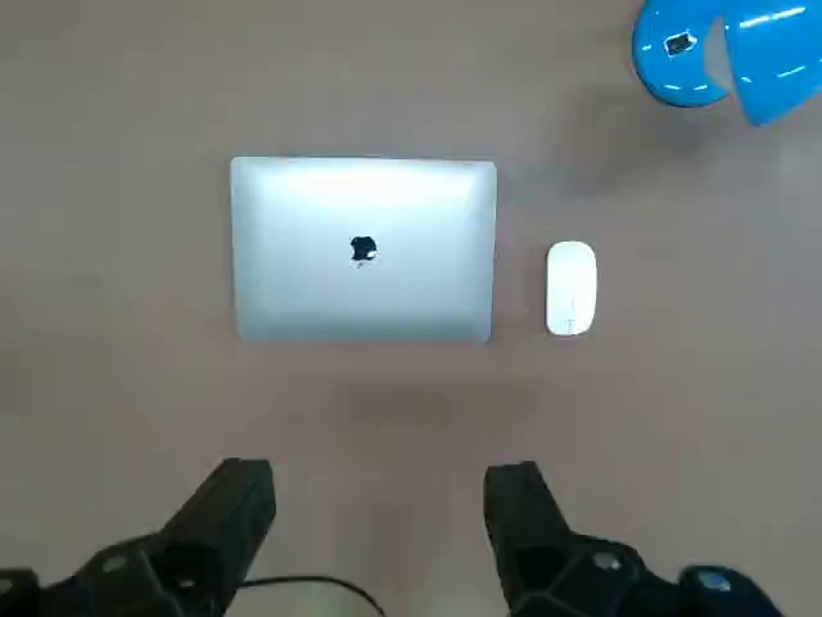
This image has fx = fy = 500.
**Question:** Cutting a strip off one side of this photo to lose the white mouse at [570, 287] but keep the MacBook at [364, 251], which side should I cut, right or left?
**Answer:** right

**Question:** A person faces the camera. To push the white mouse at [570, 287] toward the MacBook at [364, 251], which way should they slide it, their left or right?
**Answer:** right

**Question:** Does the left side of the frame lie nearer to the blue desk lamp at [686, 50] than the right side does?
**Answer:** no

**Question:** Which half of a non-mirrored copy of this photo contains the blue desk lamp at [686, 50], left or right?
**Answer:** right

